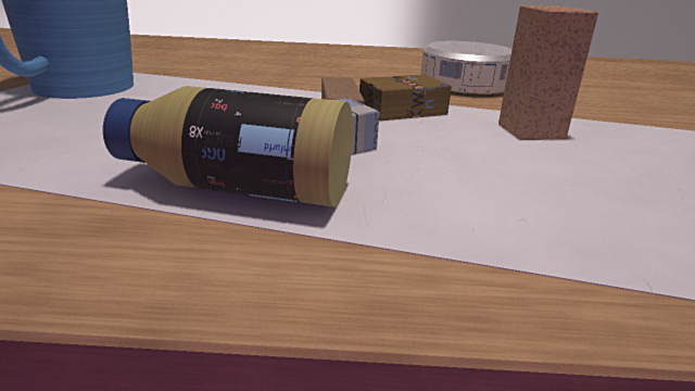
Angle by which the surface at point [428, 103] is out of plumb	0°
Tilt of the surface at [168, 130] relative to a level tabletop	64°
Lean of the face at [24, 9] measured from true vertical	3°
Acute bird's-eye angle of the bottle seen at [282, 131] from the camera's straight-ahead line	79°
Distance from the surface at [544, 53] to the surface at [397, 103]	9.9cm
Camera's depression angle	26°
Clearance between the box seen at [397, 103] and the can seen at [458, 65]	3.8cm
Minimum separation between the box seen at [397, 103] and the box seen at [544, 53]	3.8cm
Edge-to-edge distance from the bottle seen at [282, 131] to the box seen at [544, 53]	13.4cm
